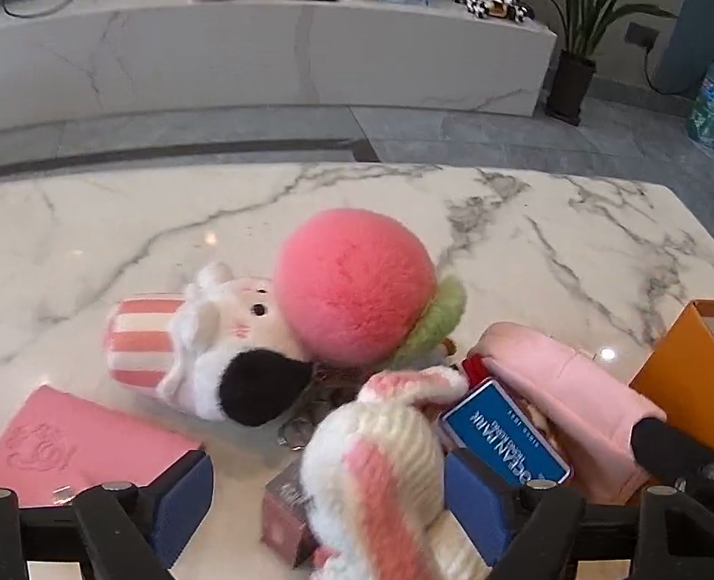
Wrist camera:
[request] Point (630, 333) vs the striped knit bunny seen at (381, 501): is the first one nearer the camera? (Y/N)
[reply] N
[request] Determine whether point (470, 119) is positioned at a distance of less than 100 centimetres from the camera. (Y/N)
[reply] N
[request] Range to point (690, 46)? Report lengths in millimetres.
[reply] roughly 1876 millimetres
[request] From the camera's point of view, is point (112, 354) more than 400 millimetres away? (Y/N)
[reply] N
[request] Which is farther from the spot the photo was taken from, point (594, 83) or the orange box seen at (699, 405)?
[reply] point (594, 83)
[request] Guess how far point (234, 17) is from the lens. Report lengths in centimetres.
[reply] roughly 123.8 centimetres
